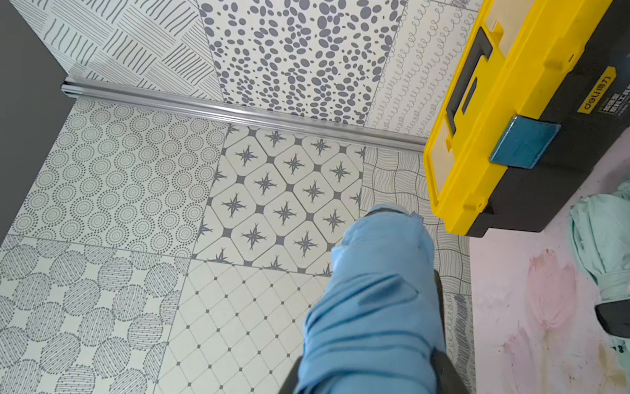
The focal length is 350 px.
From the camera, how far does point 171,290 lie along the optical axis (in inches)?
29.67

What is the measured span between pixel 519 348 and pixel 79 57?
100.4 cm

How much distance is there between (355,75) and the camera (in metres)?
0.70

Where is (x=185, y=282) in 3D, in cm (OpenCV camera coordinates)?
(-25.1, 15.6, 76.0)

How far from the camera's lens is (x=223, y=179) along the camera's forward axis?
0.84 metres

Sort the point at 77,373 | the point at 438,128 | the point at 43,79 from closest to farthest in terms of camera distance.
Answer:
the point at 438,128 → the point at 77,373 → the point at 43,79

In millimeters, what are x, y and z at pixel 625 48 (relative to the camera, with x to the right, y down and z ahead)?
(308, -137, 297)

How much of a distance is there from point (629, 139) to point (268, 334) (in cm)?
67.1

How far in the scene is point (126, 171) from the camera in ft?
2.73

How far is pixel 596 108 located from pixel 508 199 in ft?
0.49

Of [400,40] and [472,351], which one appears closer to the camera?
[400,40]

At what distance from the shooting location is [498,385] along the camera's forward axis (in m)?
0.59

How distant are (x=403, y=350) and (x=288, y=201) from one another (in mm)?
756

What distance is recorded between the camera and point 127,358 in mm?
711

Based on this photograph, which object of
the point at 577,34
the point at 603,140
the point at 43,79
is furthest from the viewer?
the point at 43,79

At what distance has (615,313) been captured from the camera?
1.042 ft

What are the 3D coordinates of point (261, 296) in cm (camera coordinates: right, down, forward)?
(-10.2, 18.7, 75.8)

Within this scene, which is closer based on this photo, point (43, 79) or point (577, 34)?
point (577, 34)

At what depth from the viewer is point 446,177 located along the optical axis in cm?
48.1

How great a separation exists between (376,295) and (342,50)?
2.043ft

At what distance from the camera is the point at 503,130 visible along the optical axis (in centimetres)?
37.3

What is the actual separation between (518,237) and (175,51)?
2.416 feet

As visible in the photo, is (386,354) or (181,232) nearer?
(386,354)
